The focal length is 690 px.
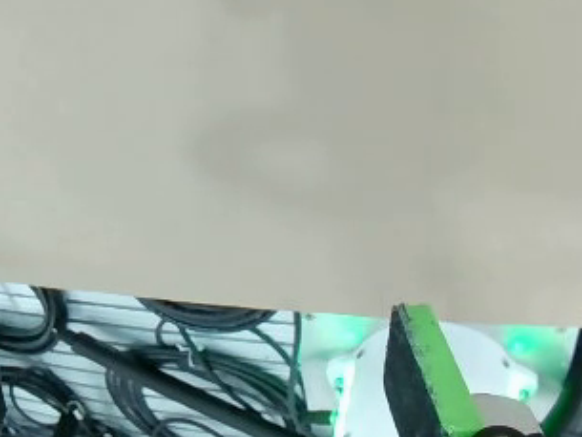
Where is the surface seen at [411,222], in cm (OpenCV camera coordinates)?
(5.7, 0.2, 32.5)

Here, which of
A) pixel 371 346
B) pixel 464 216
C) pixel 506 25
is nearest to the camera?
pixel 506 25

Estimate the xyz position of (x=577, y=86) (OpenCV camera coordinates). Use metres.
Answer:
(0.117, -0.051, 0.262)

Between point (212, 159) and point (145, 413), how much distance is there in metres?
0.54

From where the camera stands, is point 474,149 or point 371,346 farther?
point 371,346

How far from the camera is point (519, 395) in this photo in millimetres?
570

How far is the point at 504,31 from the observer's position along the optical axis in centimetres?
25.4

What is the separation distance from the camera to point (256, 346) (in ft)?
2.14

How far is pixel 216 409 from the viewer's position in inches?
27.11

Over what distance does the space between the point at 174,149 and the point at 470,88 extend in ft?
0.46

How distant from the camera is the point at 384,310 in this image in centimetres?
36.8

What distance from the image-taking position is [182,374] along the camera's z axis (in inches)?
27.70

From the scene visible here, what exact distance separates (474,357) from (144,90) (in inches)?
14.49

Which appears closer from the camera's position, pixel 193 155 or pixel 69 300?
pixel 193 155

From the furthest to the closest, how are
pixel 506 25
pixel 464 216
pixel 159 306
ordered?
pixel 159 306 > pixel 464 216 > pixel 506 25

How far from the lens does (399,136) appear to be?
295 millimetres

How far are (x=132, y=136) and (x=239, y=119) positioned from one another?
57mm

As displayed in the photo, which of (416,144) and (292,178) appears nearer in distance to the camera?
(416,144)

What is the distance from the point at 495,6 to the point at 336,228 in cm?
13.5

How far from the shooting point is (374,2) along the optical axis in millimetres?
257

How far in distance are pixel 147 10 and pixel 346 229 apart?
14.0 centimetres

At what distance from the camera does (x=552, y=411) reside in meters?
0.57

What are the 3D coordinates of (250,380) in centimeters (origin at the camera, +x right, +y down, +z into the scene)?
(-3.7, 16.2, 67.8)
